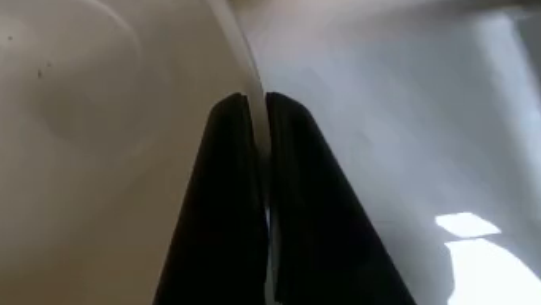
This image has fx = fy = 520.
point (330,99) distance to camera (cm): 63.0
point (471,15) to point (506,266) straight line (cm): 31.6
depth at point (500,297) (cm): 65.1
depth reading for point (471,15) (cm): 49.0
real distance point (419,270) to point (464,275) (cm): 5.0
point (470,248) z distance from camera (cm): 64.3
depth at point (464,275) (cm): 65.0
